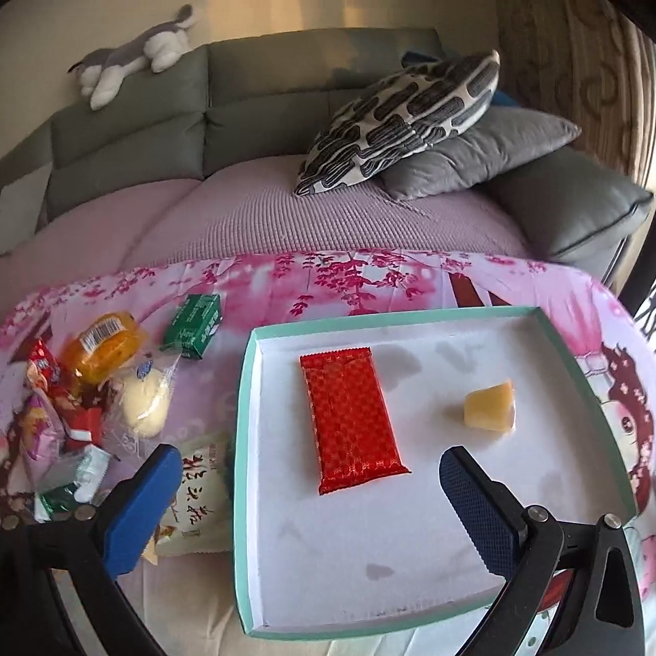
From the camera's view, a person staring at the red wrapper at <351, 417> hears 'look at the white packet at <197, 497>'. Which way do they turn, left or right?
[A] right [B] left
[B]
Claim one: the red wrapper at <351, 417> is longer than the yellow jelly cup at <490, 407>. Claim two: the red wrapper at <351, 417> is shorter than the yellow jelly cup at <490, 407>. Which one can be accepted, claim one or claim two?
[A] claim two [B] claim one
[B]
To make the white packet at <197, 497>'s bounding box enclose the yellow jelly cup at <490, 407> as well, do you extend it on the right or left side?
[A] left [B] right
[B]
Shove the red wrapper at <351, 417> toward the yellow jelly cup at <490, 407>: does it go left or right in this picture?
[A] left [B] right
[B]
